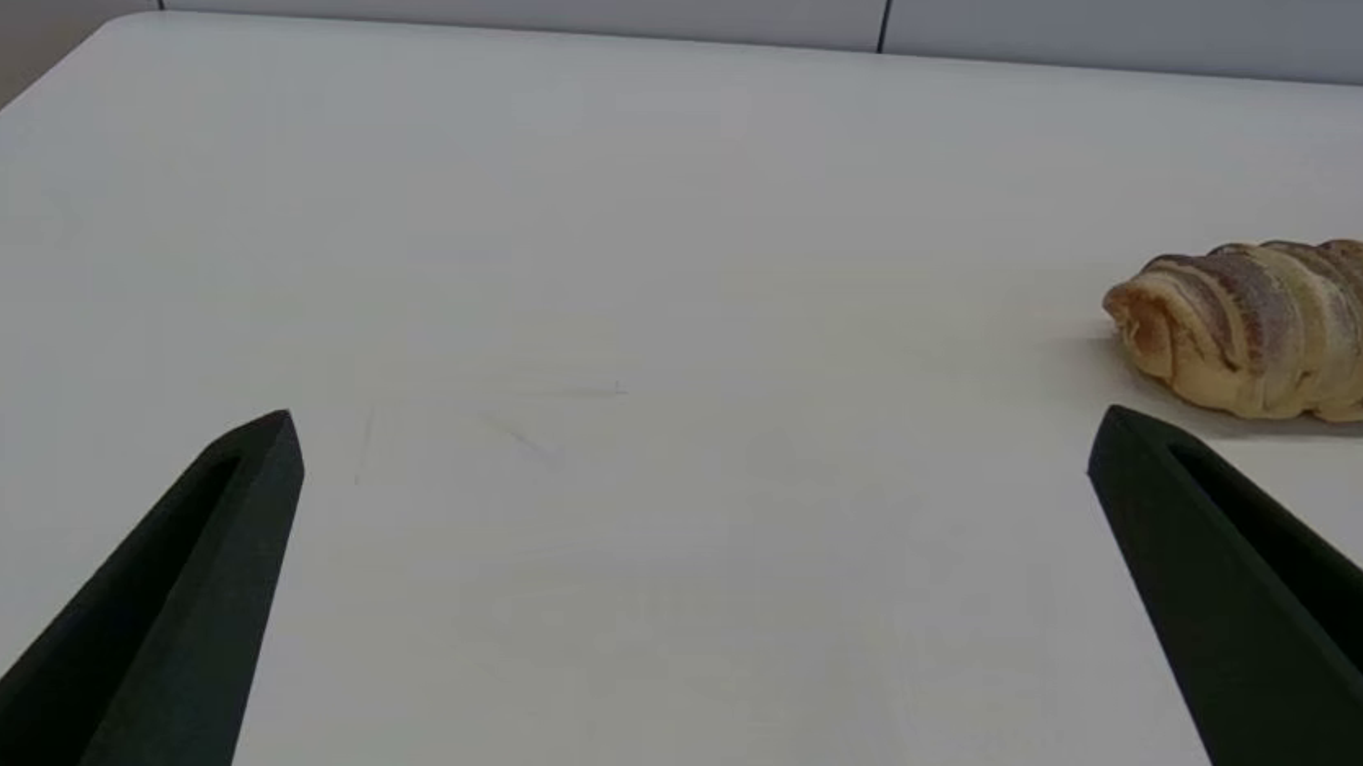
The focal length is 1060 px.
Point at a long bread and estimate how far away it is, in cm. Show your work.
Location: (1355, 327)
Edges: (1354, 240), (1354, 422)
Apparent size = 422 - 240 = 182 px
True size ~ 5.9 cm
Depth = focal length * true size / apparent size = 1060 * 5.9 / 182 = 34.4 cm
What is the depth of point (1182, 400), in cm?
34.8
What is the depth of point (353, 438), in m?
0.311
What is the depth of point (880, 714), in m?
0.245
